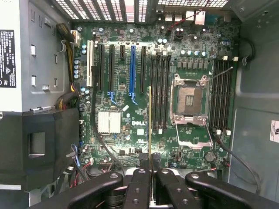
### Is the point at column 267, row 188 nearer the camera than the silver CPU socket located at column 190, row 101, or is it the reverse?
the point at column 267, row 188

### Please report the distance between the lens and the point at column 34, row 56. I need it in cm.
21.8 cm

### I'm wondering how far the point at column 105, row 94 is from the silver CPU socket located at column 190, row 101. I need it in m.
0.171 m

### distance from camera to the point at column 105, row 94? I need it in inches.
13.4 in

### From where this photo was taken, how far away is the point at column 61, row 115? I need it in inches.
9.9 in

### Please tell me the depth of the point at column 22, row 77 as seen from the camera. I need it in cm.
19.9 cm

